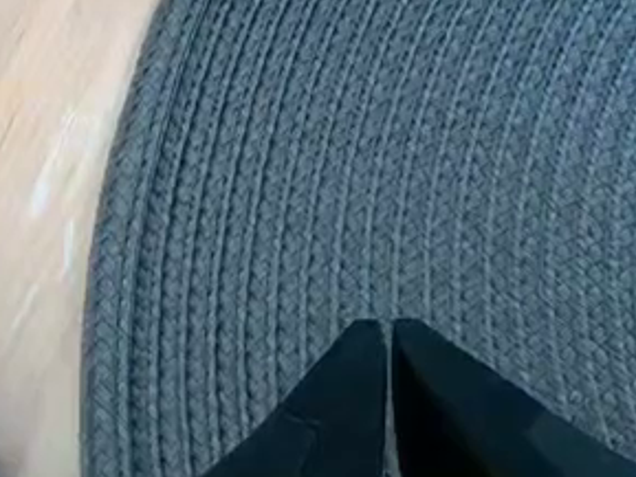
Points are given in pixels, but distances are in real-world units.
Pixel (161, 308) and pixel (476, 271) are 57 mm apart.
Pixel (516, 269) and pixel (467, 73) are 38 mm apart.
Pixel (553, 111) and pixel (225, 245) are 65 mm apart.
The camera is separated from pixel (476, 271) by 127 mm.
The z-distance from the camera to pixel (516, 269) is 126 mm.
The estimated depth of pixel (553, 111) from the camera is 132 mm.
